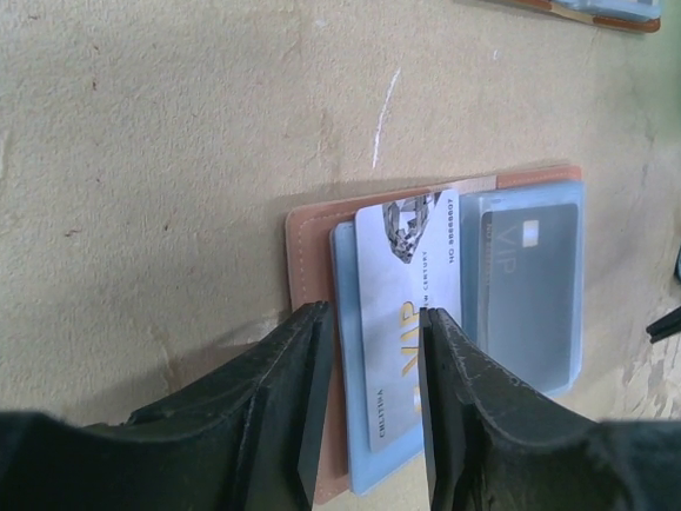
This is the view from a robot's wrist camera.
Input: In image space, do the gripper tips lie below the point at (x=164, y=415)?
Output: No.
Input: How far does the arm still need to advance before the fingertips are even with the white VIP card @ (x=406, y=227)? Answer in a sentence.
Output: Along the tool axis, the white VIP card @ (x=406, y=227) sits beyond the tool tip by 35 mm.
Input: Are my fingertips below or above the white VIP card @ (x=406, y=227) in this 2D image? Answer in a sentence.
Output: In the 2D image, the fingertips are below the white VIP card @ (x=406, y=227).
